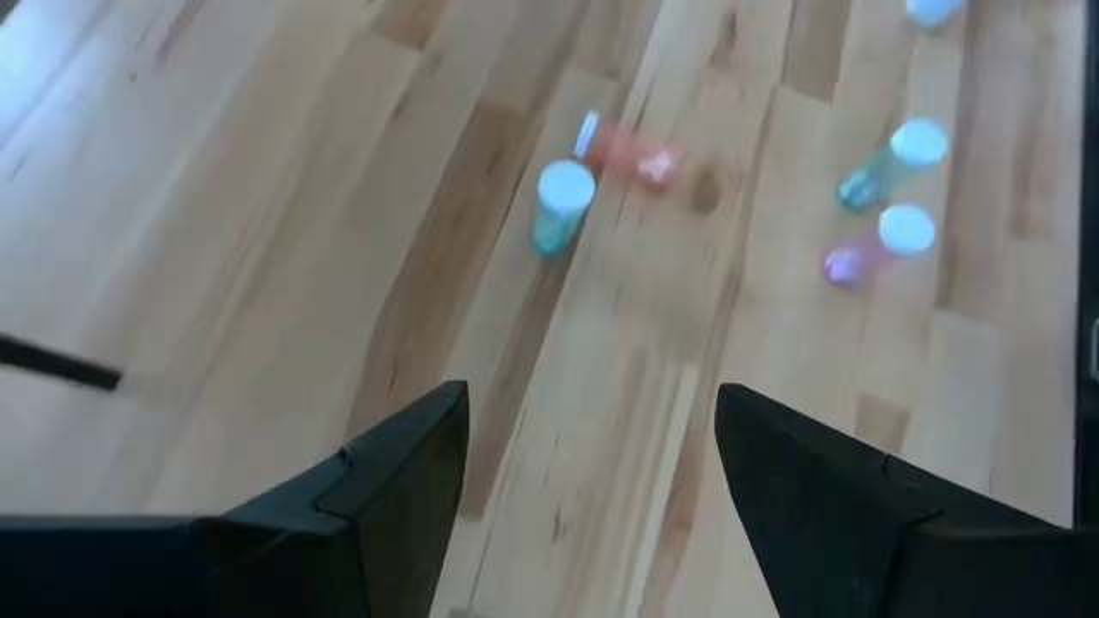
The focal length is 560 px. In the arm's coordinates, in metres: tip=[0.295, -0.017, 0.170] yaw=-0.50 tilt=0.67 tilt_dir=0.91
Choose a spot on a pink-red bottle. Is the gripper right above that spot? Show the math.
Pink-red bottle: pixel (634, 155)
Going straight down, the gripper lands at: (532, 463)
Offset right in the picture ≈ 0.062 m
Offset up in the picture ≈ 0.183 m
Picture right, in the arm's axes = (cos(yaw), sin(yaw)) = (cos(-0.50), sin(-0.50)) = (0.878, -0.479)
Picture up, in the arm's axes = (-sin(yaw), cos(yaw)) = (0.479, 0.878)
Move = offset right × picture right + offset up × picture up = 0.062 × (0.878, -0.479) + 0.183 × (0.479, 0.878) = (0.142, 0.131) m
Goal = tip + move = (0.295, -0.017) + (0.142, 0.131) = (0.437, 0.114) m
Length of the move = √(0.142² + 0.131²) = 0.193 m
Lined up (within 0.02 m)? 0.193 ≥ 0.02, so no
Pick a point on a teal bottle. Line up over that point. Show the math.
Teal bottle: pixel (558, 203)
Going straight down, the gripper lands at: (532, 463)
Offset right in the picture ≈ 0.007 m
Offset up in the picture ≈ 0.114 m
Picture right, in the arm's axes = (cos(yaw), sin(yaw)) = (cos(-0.50), sin(-0.50)) = (0.878, -0.479)
Picture up, in the arm's axes = (-sin(yaw), cos(yaw)) = (0.479, 0.878)
Move = offset right × picture right + offset up × picture up = 0.007 × (0.878, -0.479) + 0.114 × (0.479, 0.878) = (0.061, 0.097) m
Goal = tip + move = (0.295, -0.017) + (0.061, 0.097) = (0.356, 0.080) m
Length of the move = √(0.061² + 0.097²) = 0.115 m
Lined up before moving (within 0.02 m)? 0.115 ≥ 0.02, so no
